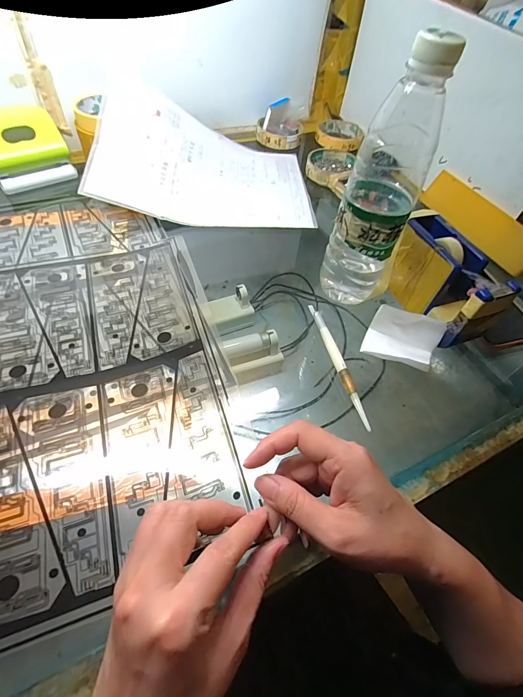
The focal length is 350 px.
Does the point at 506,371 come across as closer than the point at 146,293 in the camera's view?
No

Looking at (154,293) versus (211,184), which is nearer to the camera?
(154,293)

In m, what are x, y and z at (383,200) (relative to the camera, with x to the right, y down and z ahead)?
(0.123, -0.149, 0.349)

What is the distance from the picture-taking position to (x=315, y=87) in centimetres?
67.9

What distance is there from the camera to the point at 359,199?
1.161ft

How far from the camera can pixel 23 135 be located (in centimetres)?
46.0

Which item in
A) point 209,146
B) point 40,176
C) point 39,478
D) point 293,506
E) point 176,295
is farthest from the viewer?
point 209,146

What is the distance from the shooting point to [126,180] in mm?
441

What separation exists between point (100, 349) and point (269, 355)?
24.7cm

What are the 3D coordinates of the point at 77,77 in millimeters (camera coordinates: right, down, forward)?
(-258, -381, 485)

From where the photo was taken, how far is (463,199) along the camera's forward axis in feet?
1.646

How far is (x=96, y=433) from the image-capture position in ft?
0.916

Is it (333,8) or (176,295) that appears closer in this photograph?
(176,295)

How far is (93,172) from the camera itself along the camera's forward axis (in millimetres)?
428

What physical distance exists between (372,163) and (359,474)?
0.284m

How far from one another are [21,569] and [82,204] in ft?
1.380

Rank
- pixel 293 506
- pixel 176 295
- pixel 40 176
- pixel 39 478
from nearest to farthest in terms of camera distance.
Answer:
pixel 293 506 < pixel 39 478 < pixel 176 295 < pixel 40 176

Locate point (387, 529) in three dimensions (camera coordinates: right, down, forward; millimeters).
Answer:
(74, 107, 203)

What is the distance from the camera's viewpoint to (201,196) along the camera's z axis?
49.1 cm

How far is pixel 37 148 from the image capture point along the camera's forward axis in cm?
46.7

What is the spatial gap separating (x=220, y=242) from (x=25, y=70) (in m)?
0.340

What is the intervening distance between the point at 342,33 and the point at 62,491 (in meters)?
0.808

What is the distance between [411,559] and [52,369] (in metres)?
0.315
